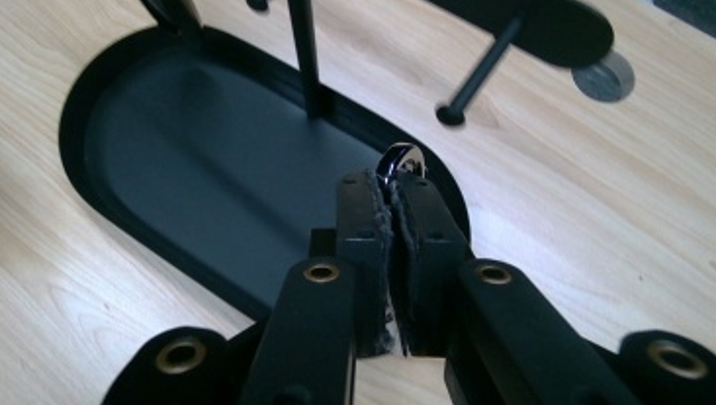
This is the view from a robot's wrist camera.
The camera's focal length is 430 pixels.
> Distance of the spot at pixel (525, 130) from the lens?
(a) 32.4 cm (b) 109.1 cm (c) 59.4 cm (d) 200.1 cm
a
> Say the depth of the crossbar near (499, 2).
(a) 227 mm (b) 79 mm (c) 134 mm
c
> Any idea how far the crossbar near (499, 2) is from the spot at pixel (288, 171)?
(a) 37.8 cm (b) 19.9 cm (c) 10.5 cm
b
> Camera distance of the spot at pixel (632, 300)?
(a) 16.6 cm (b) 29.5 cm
b
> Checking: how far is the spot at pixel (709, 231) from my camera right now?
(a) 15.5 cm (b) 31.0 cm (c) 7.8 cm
b
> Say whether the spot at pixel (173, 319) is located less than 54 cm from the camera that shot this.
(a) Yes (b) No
a
